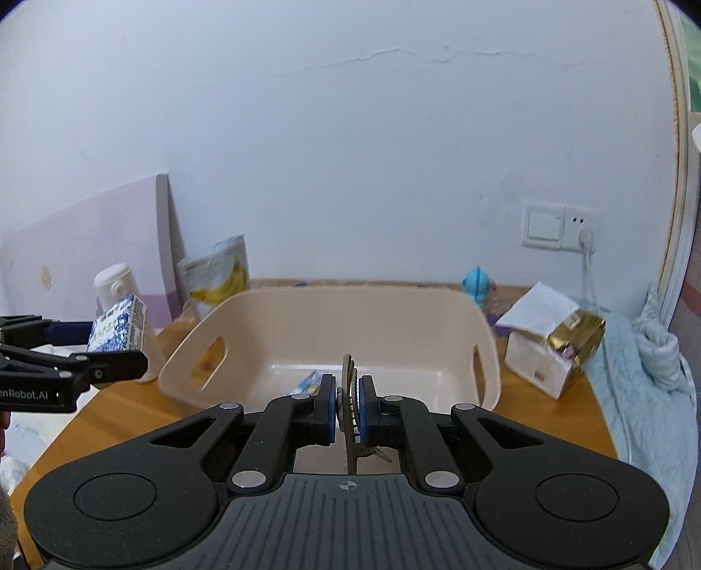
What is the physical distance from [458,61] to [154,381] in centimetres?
74.1

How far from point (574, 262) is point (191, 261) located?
0.718 metres

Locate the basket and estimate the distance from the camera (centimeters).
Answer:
(263, 316), 41.8 centimeters

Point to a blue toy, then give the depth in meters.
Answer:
(478, 283), 0.523 meters

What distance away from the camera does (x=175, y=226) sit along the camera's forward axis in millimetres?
728

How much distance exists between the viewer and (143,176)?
0.678 metres

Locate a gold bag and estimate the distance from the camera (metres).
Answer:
(554, 347), 0.334 metres

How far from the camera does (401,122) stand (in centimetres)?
51.6

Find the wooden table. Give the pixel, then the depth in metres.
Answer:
(132, 421), 0.362 metres

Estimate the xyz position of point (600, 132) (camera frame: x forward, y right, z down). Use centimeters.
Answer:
(41.3, 48.0, -33.6)

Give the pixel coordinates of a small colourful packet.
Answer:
(309, 384)

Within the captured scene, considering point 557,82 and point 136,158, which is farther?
point 136,158

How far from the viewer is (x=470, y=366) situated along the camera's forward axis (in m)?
0.325

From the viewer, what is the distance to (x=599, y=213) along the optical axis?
0.489 m

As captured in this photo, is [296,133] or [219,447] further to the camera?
[296,133]

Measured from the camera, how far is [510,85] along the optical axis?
1.404ft

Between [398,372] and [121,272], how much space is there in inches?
15.80

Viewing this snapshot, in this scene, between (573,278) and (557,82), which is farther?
(573,278)

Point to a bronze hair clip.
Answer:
[349,395]

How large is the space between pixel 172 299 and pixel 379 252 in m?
0.511

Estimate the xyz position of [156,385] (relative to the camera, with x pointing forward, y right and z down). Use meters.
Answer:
(0.429, -0.292, 0.117)

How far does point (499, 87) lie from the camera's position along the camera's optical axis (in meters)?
0.437

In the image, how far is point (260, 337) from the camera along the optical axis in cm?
43.3
